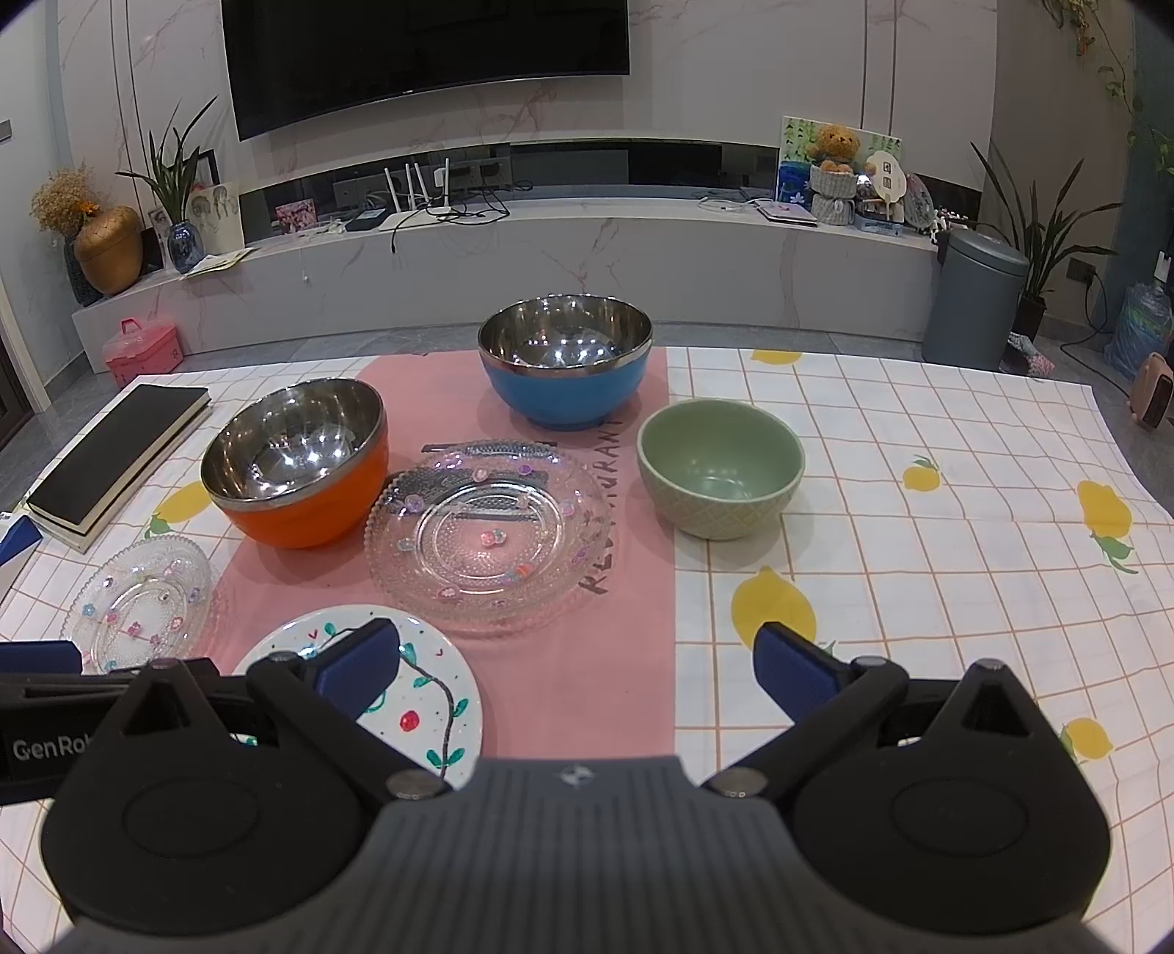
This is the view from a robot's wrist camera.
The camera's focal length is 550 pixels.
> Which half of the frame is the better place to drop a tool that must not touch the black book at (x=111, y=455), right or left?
right
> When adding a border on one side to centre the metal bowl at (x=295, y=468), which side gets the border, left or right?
left
